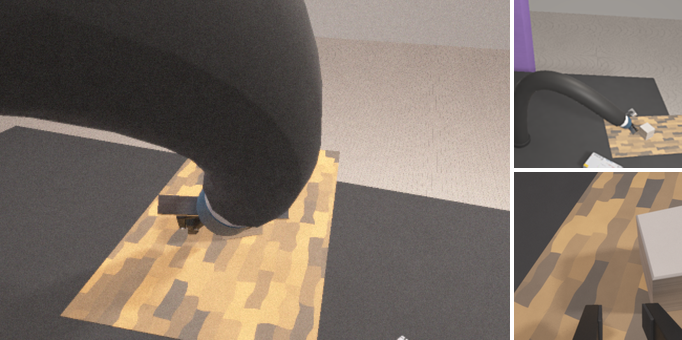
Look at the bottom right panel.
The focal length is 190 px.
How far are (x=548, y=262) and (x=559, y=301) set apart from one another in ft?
0.17

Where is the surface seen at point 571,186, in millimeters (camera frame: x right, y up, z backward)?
(-40, 104, -287)

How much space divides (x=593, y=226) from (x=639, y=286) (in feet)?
0.31

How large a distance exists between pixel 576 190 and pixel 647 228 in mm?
179

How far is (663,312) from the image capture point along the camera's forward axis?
0.345ft

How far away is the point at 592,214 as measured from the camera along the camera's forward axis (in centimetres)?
23.5

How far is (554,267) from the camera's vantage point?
19.8 centimetres

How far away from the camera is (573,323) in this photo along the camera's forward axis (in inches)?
6.20

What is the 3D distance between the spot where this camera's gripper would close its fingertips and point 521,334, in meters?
0.10

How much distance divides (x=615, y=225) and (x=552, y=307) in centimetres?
11.0

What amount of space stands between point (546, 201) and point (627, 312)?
0.20 meters

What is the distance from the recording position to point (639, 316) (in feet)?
0.49

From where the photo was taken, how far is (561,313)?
165 mm

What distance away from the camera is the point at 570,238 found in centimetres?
21.9

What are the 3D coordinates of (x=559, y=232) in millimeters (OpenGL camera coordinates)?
(-47, 28, -229)

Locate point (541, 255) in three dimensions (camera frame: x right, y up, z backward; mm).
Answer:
(-63, 0, -213)

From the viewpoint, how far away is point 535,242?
230mm

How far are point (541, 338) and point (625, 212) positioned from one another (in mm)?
158

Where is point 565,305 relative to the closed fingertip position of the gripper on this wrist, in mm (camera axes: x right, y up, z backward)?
(-44, -6, -48)

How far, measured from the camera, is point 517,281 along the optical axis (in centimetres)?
20.0
